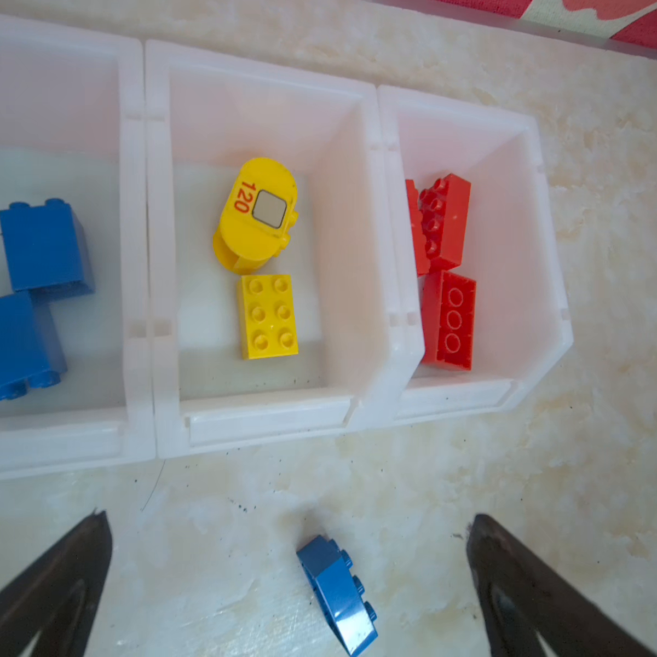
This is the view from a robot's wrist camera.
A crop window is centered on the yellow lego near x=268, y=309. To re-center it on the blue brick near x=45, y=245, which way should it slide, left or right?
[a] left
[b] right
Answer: a
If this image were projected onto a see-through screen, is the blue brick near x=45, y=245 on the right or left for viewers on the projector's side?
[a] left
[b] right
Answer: a
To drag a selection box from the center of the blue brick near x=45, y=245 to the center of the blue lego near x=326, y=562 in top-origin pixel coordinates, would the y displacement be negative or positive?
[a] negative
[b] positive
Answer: b
